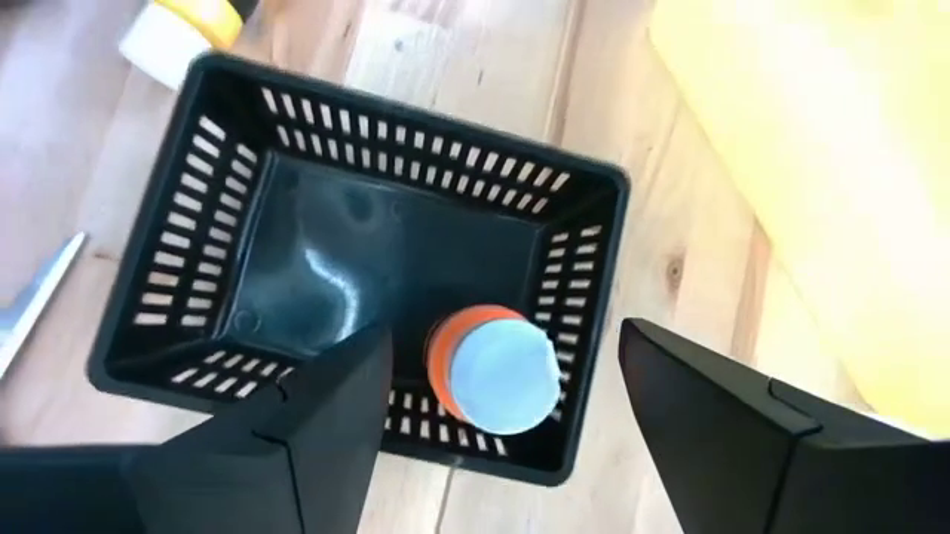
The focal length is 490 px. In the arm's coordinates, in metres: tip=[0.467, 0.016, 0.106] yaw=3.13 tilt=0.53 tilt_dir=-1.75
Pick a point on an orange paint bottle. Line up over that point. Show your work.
Orange paint bottle: at (495, 371)
Spot straight below the gripper: (515, 347)
Offset right in the picture ≈ -0.004 m
Offset up in the picture ≈ -0.005 m
Picture right, in the arm's axes = (cos(yaw), sin(yaw)) = (cos(3.13), sin(3.13)) = (-1.000, 0.012)
Picture up, in the arm's axes = (-sin(yaw), cos(yaw)) = (-0.012, -1.000)
Move = offset right * picture right + offset up * picture up = -0.004 * (-1.000, 0.012) + (-0.005) * (-0.012, -1.000) = (0.004, 0.005) m
Target = tip + move = (0.467, 0.016) + (0.004, 0.005) = (0.471, 0.021) m
Distance to move = sqrt(0.004^2 + 0.005^2) = 0.006 m
Lined up before moving (within 0.02 m)? 0.006 < 0.02, so yes
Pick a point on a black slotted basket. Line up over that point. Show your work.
Black slotted basket: at (221, 193)
Spot straight below the gripper: (515, 347)
Offset right in the picture ≈ -0.099 m
Offset up in the picture ≈ 0.057 m
Picture right, in the arm's axes = (cos(yaw), sin(yaw)) = (cos(3.13), sin(3.13)) = (-1.000, 0.012)
Picture up, in the arm's axes = (-sin(yaw), cos(yaw)) = (-0.012, -1.000)
Move = offset right * picture right + offset up * picture up = -0.099 * (-1.000, 0.012) + 0.057 * (-0.012, -1.000) = (0.098, -0.058) m
Target = tip + move = (0.467, 0.016) + (0.098, -0.058) = (0.565, -0.042) m
Distance to move = sqrt(0.098^2 + (-0.058)^2) = 0.114 m
Lined up before moving (within 0.02 m)? 0.114 >= 0.02, so no
